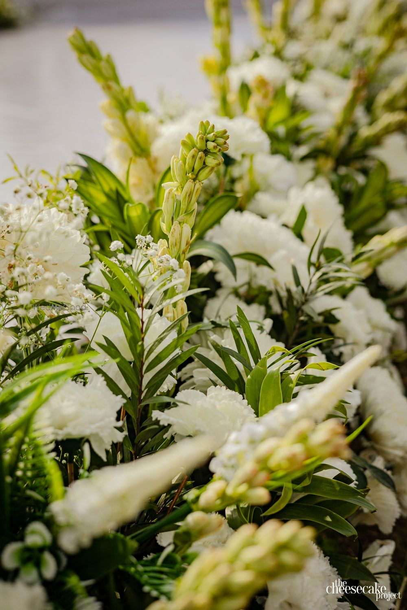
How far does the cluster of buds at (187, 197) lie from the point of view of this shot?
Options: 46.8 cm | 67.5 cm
46.8 cm
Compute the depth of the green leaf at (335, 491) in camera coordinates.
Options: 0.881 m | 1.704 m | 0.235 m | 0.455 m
0.455 m
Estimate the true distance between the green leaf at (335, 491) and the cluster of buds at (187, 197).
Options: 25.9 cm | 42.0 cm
25.9 cm
